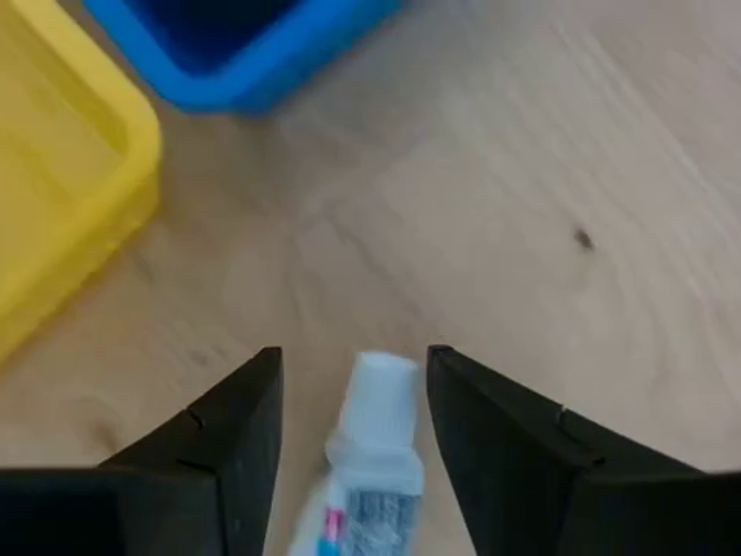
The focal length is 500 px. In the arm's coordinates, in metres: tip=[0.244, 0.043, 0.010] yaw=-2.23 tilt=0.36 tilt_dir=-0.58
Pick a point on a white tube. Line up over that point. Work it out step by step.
White tube: pixel (372, 425)
Going straight down, the gripper lands at: (348, 351)
Gap right in the picture ≈ 0.005 m
Gap up in the picture ≈ -0.016 m
Picture right, in the arm's axes = (cos(yaw), sin(yaw)) = (cos(-2.23), sin(-2.23)) = (-0.612, -0.790)
Picture up, in the arm's axes = (-sin(yaw), cos(yaw)) = (0.790, -0.612)
Move = gap right × picture right + gap up × picture up = 0.005 × (-0.612, -0.790) + (-0.016) × (0.790, -0.612) = (-0.016, 0.006) m
Target = tip + move = (0.244, 0.043) + (-0.016, 0.006) = (0.228, 0.049) m
Length of the move = √((-0.016)² + 0.006²) = 0.017 m
Lined up before the move (within 0.02 m)? 0.017 < 0.02, so yes
